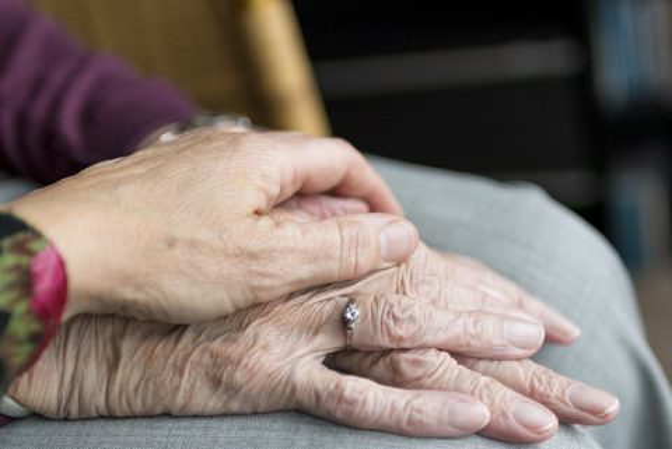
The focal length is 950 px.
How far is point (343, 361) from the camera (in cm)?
33.0
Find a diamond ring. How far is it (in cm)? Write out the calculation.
Location: (350, 322)
Endpoints: (349, 350), (352, 297)
Size in pixels = √((352 - 349)² + (350 - 297)²) = 53 px
Actual size ≈ 1.8 cm
Distance from the camera = focal length × actual size / size in pixels = 950 × 1.8 / 53 = 32.3 cm
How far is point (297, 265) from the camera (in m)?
0.312
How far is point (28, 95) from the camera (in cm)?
42.4
